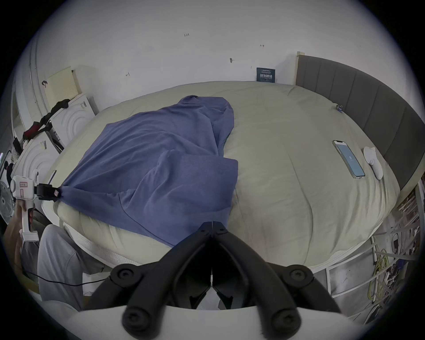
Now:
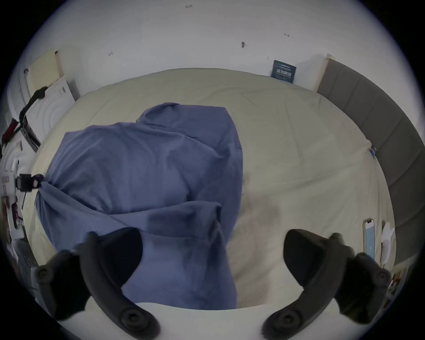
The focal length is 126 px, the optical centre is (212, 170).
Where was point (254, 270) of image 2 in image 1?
[245, 145]
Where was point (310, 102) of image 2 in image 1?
[283, 90]
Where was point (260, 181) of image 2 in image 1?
[242, 118]
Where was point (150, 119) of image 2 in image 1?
[182, 103]
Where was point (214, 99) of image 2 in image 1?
[215, 96]
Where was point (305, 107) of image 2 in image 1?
[277, 92]
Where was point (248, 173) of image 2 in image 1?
[235, 116]
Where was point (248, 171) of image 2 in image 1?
[235, 116]
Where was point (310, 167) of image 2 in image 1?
[274, 114]
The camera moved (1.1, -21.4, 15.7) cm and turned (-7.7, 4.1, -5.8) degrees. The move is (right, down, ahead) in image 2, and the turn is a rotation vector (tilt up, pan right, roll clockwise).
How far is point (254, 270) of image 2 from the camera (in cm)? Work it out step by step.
Same point in image 1: (245, 145)
Lens distortion: too large to triangulate
Depth by eye: about 12.0 cm
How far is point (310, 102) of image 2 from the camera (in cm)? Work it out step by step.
Same point in image 1: (283, 90)
Lens distortion: too large to triangulate
Depth by eye: about 38.0 cm
